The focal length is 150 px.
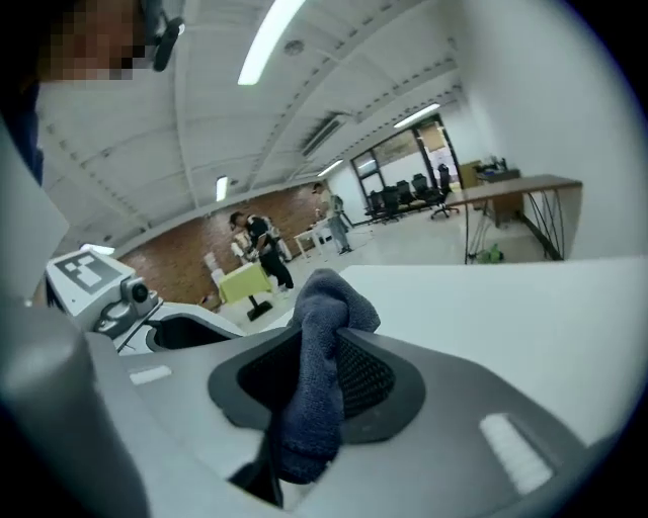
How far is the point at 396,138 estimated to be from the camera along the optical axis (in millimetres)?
3758

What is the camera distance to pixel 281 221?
5.019 m

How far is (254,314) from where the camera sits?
7.074 feet

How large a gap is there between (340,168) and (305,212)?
205.5 centimetres

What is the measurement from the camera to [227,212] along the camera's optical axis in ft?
13.479

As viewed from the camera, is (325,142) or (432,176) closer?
(325,142)

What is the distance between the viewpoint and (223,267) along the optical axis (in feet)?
12.994

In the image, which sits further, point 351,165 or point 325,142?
point 351,165

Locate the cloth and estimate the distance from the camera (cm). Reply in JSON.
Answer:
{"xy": [324, 334], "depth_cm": 9.7}

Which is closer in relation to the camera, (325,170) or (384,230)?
(384,230)

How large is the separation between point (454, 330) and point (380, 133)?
222.62 inches

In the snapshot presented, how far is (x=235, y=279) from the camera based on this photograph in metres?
1.853

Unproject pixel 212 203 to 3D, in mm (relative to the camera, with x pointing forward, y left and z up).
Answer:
(3851, 3223, 1516)

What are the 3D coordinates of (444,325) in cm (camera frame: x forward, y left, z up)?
(17.5, -17.9, -10.2)

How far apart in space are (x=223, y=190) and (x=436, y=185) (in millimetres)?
5792

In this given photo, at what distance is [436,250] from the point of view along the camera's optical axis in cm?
181.0

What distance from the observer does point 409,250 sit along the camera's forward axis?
2.183m

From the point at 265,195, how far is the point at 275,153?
173.1cm
